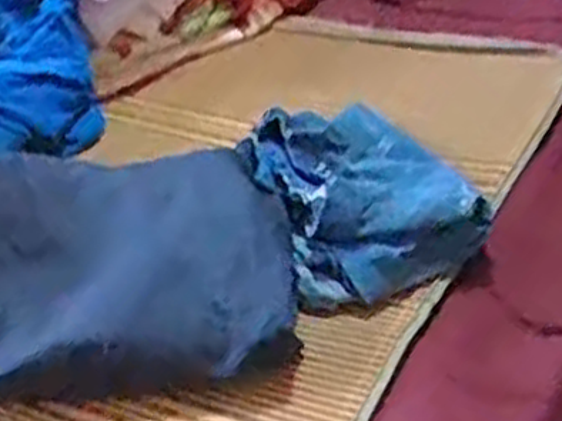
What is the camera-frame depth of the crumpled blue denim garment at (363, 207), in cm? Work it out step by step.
Opposite edges: (279, 108), (360, 306)
Physical span parallel to the image plane ≈ 16.8 cm
Span in the image = √((360 - 279)² + (306 - 108)²) = 214 px
Focal length ≈ 990 px
Depth = focal length × physical span / span in the image = 990 × 16.8 / 214 = 77.7 cm
